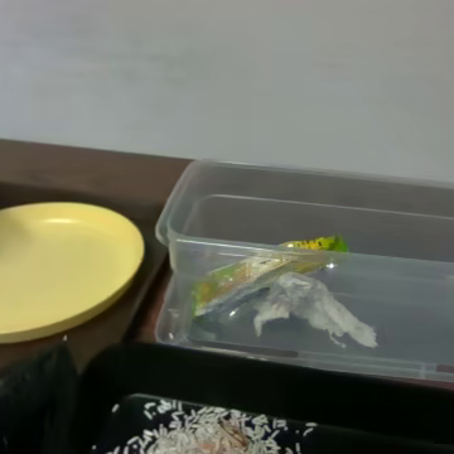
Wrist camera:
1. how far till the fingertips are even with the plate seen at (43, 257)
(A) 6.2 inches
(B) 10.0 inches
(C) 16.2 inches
(B)
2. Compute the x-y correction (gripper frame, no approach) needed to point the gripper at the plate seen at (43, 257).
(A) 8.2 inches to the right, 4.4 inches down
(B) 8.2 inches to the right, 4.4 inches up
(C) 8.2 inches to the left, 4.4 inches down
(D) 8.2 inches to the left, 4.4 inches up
(C)
